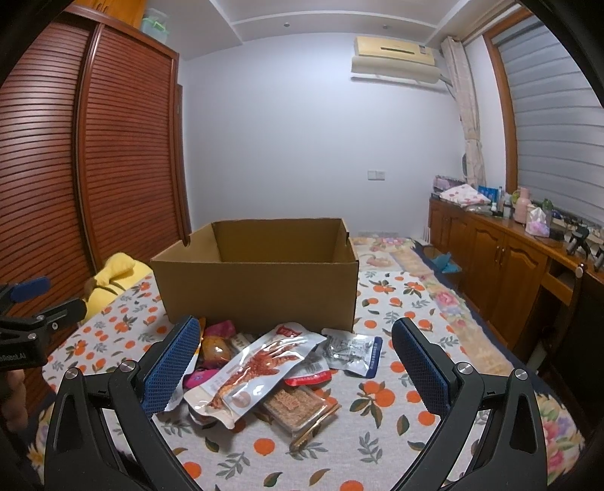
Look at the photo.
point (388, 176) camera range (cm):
201
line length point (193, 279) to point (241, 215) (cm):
206
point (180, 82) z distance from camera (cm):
181
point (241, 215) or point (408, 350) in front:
point (408, 350)
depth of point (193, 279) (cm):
30
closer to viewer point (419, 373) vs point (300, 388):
point (419, 373)
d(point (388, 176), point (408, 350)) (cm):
223
